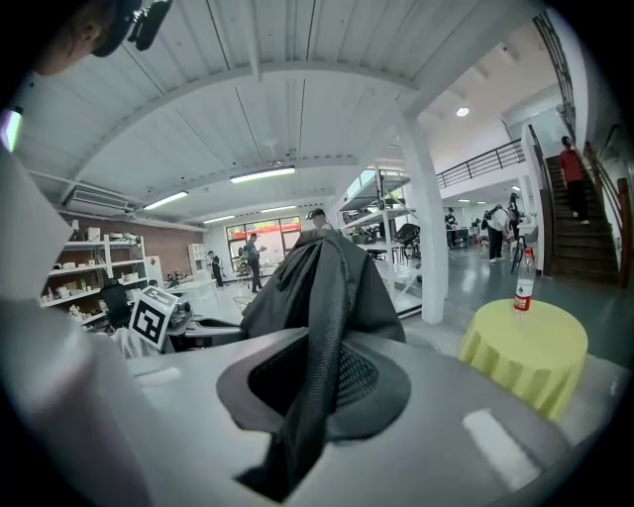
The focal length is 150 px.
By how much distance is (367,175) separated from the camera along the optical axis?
623.4 cm

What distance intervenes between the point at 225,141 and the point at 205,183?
116.9 cm

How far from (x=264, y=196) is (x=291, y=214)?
0.970m

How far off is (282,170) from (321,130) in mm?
904

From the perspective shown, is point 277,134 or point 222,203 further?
point 222,203

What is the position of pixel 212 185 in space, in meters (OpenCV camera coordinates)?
(-2.145, -1.372, 2.531)

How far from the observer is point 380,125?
1748 millimetres

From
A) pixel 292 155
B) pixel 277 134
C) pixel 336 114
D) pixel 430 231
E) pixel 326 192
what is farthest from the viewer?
pixel 326 192

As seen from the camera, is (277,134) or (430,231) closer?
(430,231)

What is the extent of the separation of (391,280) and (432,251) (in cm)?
57.4

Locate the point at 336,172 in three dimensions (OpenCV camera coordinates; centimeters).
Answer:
(45.8, -196.4, 339.2)

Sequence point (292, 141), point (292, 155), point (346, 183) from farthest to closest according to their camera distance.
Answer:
point (346, 183) → point (292, 155) → point (292, 141)

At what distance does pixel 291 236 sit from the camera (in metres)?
4.579

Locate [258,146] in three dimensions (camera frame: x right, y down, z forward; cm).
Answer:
(-95.9, -172.2, 201.3)

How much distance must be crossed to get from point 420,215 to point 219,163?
3262 mm

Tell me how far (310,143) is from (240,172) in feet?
4.709

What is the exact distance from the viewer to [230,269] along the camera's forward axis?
4.642 m

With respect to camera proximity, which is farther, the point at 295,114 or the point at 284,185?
the point at 284,185

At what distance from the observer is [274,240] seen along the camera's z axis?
4.557 m

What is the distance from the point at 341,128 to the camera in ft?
6.157

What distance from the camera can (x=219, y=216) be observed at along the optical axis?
4134 mm

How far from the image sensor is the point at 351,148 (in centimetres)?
243.9

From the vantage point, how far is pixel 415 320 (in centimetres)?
168.2
